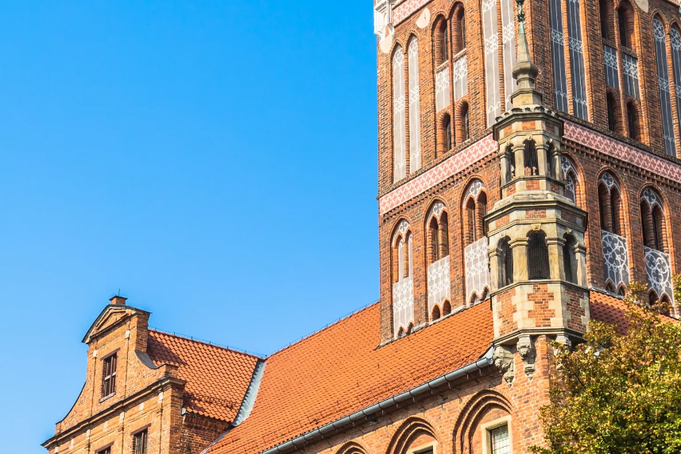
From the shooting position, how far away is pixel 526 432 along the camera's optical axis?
92.0 ft

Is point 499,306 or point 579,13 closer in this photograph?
point 499,306

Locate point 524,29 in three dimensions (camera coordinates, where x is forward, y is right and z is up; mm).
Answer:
(36475, 4616, 4974)

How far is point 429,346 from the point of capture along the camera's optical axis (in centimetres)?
3428

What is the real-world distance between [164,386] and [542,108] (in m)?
13.9

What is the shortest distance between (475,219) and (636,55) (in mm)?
7280

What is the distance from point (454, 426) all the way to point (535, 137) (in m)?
6.68

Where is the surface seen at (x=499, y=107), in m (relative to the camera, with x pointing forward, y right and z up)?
(37.11, 4.05, 3.05)

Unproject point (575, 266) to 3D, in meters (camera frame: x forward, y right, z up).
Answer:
(30.32, 4.86, -0.82)

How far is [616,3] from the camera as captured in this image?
40.1 m

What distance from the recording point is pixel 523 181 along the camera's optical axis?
31.5m

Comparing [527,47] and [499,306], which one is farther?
[527,47]

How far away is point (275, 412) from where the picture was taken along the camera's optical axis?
38.5 metres

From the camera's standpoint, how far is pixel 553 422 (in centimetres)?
2526

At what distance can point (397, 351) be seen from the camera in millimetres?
36085

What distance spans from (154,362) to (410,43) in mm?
11851

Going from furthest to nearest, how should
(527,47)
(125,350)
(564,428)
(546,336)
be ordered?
(125,350), (527,47), (546,336), (564,428)

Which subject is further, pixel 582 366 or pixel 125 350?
pixel 125 350

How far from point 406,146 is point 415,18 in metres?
4.15

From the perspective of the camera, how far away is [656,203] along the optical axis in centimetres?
3796

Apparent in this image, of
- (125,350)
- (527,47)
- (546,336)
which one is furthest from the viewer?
(125,350)

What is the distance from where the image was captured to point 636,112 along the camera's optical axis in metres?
39.0

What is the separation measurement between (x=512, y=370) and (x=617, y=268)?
7748mm
